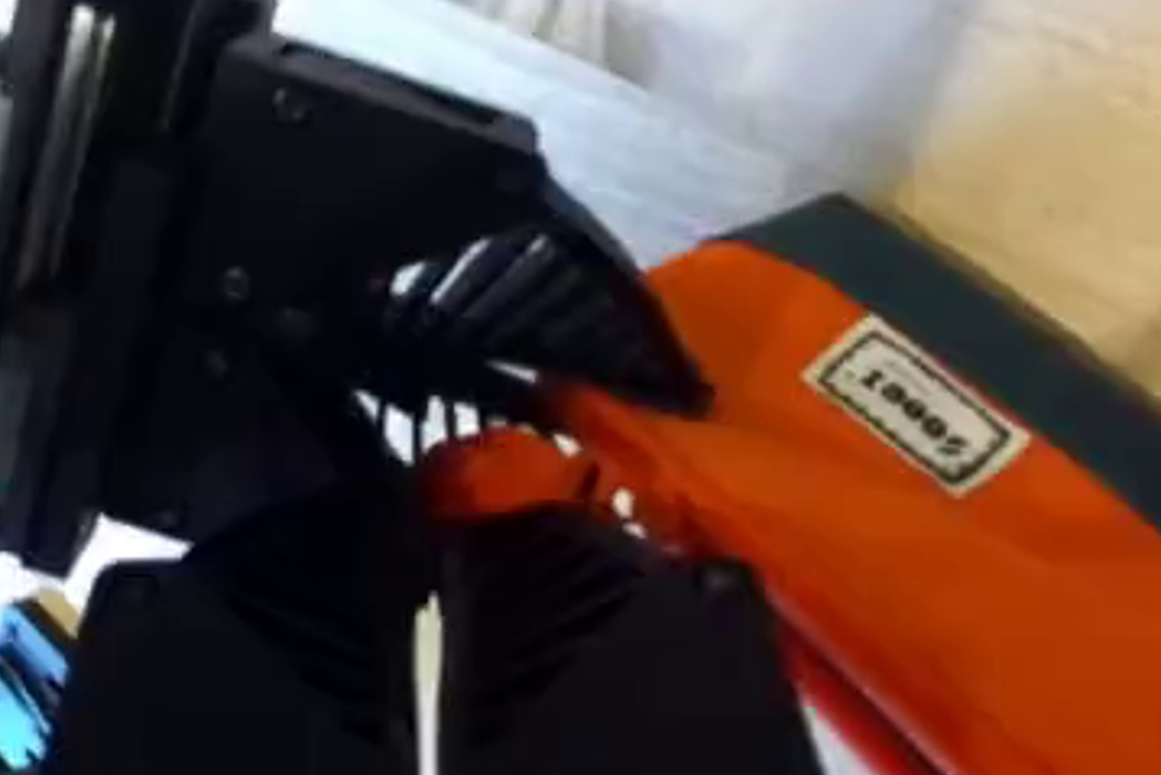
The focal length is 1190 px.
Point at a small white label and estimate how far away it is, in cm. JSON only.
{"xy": [925, 413], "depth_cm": 22.0}
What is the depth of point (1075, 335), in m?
0.245
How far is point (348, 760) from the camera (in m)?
0.120
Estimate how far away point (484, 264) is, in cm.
20.0
